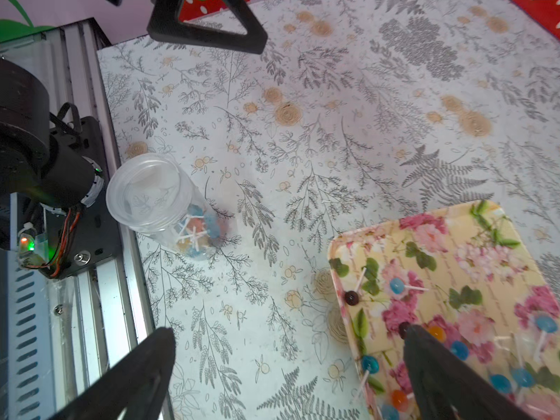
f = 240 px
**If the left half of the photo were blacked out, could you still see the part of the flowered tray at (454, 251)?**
yes

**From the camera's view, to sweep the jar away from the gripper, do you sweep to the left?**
yes

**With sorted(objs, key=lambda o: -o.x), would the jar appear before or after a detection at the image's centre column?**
after

